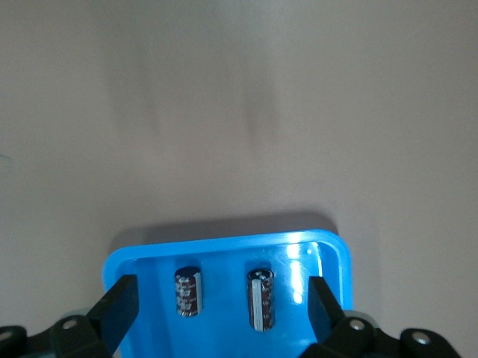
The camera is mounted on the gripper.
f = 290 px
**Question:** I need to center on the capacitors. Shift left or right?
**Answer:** left

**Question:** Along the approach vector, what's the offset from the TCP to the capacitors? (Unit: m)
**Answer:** 0.139

